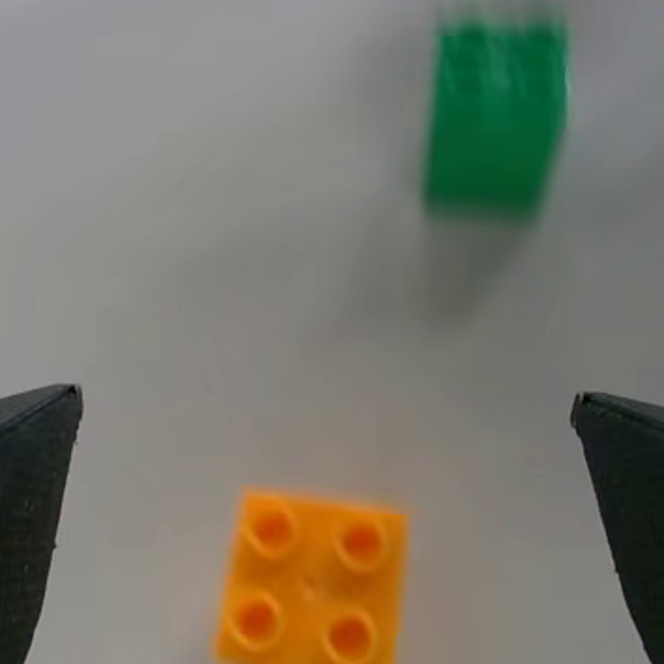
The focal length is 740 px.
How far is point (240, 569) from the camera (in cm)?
14.0
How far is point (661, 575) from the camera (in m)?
0.081
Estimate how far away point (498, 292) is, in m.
0.179
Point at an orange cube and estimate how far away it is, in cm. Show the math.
Position in the image: (313, 591)
Edges: (227, 573), (400, 604)
Apparent span = sqrt((400 - 227)**2 + (604 - 573)**2) = 176 px
True span ~ 3.3 cm
Depth = focal length * true span / apparent span = 740 * 3.3 / 176 = 13.9 cm
